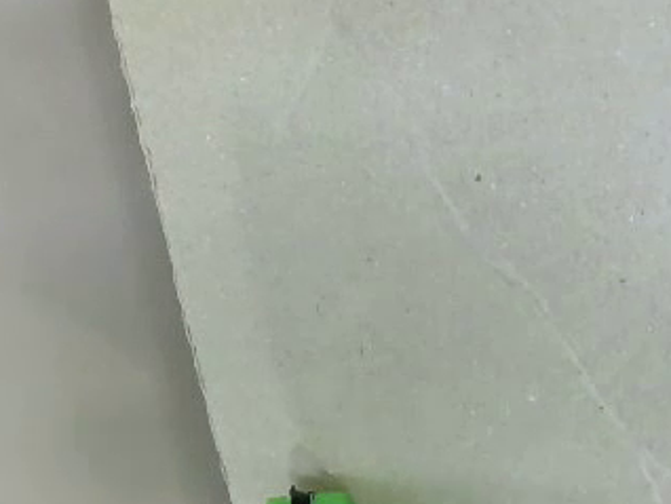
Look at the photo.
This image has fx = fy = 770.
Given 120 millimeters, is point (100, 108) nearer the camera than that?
Nope
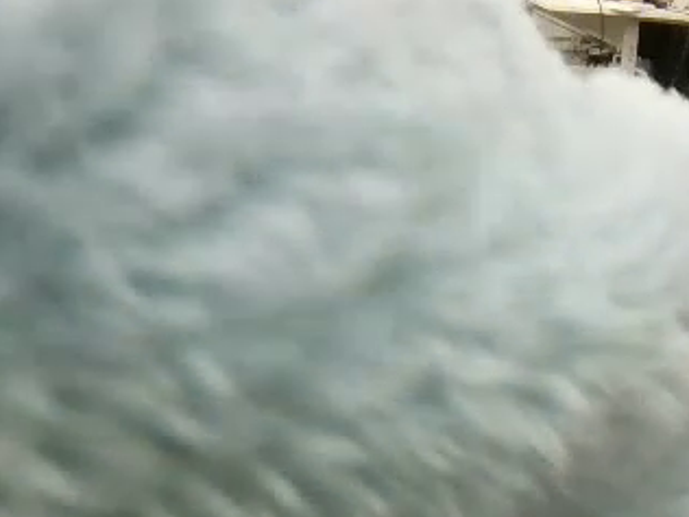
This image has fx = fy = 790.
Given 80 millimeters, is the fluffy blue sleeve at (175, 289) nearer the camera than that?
Yep
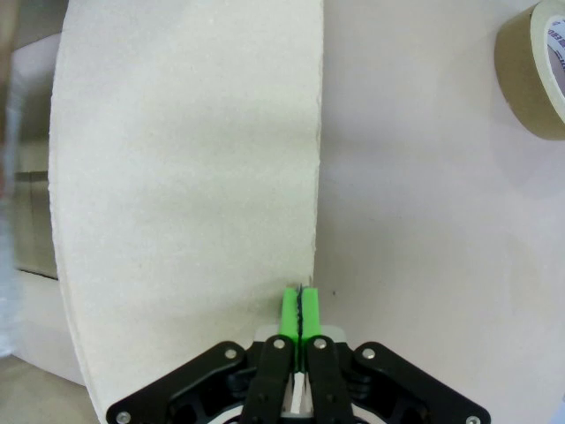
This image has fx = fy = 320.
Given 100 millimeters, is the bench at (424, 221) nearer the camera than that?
Nope
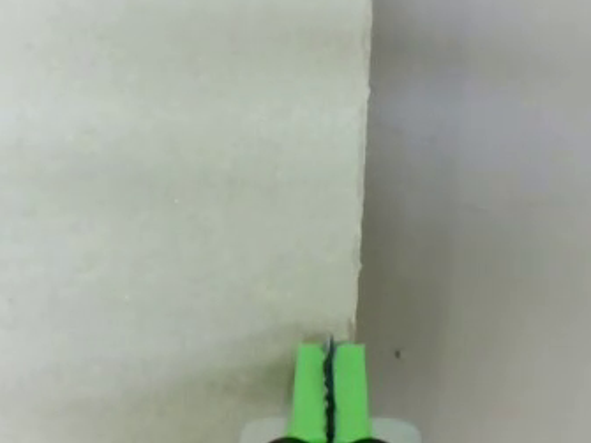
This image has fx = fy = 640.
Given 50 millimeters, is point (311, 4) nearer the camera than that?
Nope
